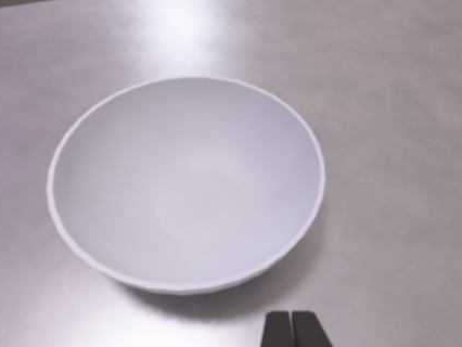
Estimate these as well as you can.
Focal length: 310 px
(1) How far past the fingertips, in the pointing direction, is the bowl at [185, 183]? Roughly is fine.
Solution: Roughly 0.19 metres.
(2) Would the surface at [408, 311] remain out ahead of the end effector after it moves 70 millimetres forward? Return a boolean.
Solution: True
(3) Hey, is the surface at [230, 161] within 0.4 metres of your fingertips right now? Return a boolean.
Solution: True
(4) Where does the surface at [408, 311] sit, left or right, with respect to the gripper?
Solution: Going by the photo, right.
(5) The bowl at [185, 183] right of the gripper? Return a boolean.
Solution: False
